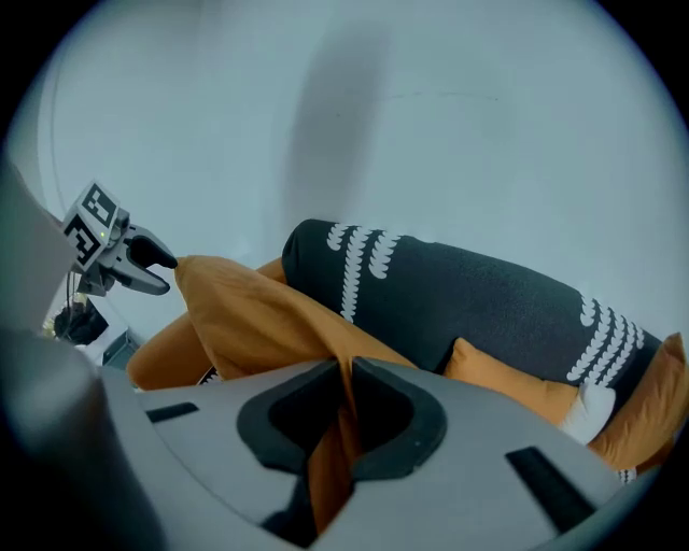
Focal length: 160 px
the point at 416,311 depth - 32.4 centimeters
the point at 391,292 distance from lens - 34.8 centimeters
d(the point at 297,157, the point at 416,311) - 52.2 centimeters
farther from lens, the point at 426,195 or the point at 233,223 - The point at 233,223
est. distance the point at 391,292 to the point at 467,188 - 25.7 centimeters
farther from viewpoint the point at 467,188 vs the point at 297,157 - The point at 297,157
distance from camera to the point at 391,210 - 34.4 centimeters
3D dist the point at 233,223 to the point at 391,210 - 94.1 centimeters
